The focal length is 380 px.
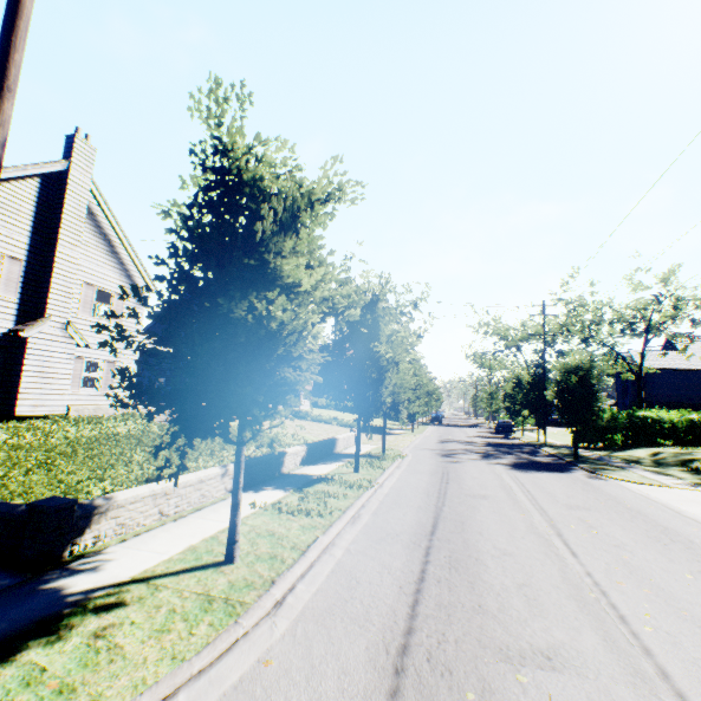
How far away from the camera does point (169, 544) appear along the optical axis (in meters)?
6.59

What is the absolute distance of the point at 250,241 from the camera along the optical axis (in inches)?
239

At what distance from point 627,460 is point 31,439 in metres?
30.8

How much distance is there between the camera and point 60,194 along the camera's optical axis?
16554 millimetres

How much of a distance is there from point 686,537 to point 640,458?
1954cm

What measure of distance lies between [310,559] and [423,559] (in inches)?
80.1

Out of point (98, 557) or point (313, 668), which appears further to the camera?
point (98, 557)

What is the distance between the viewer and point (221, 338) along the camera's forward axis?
229 inches

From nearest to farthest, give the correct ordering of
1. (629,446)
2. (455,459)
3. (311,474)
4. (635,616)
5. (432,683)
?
(432,683) → (635,616) → (311,474) → (455,459) → (629,446)

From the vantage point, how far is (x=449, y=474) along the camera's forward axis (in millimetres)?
15286

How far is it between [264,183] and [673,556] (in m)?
10.5

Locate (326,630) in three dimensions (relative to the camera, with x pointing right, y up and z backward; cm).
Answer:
(-28, -335, -452)

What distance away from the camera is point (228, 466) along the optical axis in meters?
10.2

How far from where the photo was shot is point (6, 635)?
4003 millimetres

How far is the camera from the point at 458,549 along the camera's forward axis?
7.28m

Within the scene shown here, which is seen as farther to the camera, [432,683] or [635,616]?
[635,616]

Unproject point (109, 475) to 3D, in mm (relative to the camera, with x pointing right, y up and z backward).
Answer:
(-7126, -3714, -11318)

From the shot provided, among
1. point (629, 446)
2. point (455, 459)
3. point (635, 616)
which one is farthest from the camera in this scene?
point (629, 446)

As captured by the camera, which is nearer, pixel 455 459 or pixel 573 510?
pixel 573 510

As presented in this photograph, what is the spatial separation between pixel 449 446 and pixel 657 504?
48.5 ft

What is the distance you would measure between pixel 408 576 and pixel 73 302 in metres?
18.7

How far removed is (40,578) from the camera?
5.21 metres

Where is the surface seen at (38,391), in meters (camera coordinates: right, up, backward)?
(-12.60, -1.68, -15.52)
